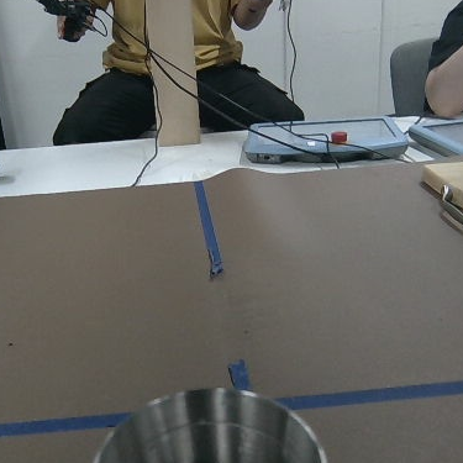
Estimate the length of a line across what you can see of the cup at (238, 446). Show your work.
True size ≈ 4.7 cm
Edge pixels: (101, 446), (320, 446)
Apparent size = 320 - 101 = 219 px
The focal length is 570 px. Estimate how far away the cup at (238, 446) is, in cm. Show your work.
Depth = focal length × true size / apparent size = 570 × 4.7 / 219 = 12.2 cm
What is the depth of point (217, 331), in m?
0.373
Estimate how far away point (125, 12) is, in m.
1.607
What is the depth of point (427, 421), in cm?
28.3
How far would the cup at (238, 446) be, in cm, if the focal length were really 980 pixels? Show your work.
Depth = focal length × true size / apparent size = 980 × 4.7 / 219 = 21.0 cm
